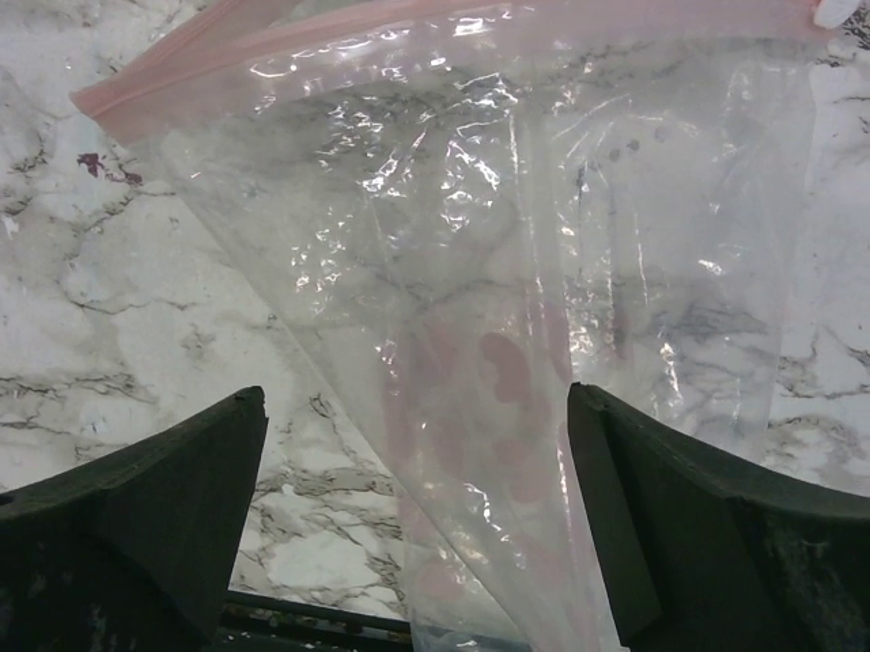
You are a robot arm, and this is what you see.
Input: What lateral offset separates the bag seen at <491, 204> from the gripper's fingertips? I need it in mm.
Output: Right 27mm
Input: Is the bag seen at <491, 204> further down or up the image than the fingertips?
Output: Up
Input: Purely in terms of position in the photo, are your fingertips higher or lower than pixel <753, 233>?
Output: Lower
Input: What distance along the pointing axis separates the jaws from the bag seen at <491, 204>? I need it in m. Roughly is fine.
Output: 0.10m
